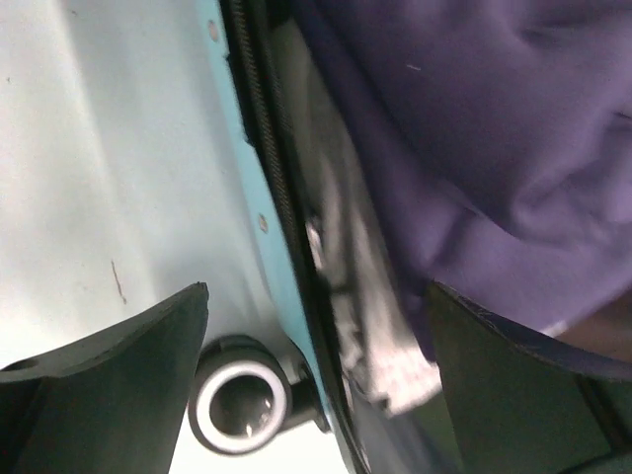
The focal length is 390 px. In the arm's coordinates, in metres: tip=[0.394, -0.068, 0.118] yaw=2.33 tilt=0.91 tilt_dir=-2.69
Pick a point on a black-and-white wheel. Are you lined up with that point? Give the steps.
Black-and-white wheel: pixel (240, 402)
Spot straight below the gripper: (314, 285)
Gap right in the picture ≈ -0.019 m
Gap up in the picture ≈ -0.070 m
Picture right, in the arm's axes = (cos(yaw), sin(yaw)) = (cos(2.33), sin(2.33)) = (-0.688, 0.725)
Picture up, in the arm's axes = (-sin(yaw), cos(yaw)) = (-0.725, -0.688)
Move = gap right · picture right + gap up · picture up = -0.019 · (-0.688, 0.725) + (-0.070) · (-0.725, -0.688) = (0.064, 0.034) m
New position = tip + move = (0.394, -0.068) + (0.064, 0.034) = (0.458, -0.034) m
Distance to move = √(0.064² + 0.034²) = 0.072 m
Lined up (within 0.02 m)? 0.072 ≥ 0.02, so no
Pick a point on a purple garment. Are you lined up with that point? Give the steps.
Purple garment: pixel (486, 109)
Spot straight below the gripper: (314, 285)
Gap right in the picture ≈ 0.042 m
Gap up in the picture ≈ 0.059 m
Picture right, in the arm's axes = (cos(yaw), sin(yaw)) = (cos(2.33), sin(2.33)) = (-0.688, 0.725)
Picture up, in the arm's axes = (-sin(yaw), cos(yaw)) = (-0.725, -0.688)
Move = gap right · picture right + gap up · picture up = 0.042 · (-0.688, 0.725) + 0.059 · (-0.725, -0.688) = (-0.072, -0.010) m
New position = tip + move = (0.394, -0.068) + (-0.072, -0.010) = (0.322, -0.078) m
Distance to move = √((-0.072)² + (-0.010)²) = 0.073 m
Lined up (within 0.02 m)? 0.073 ≥ 0.02, so no
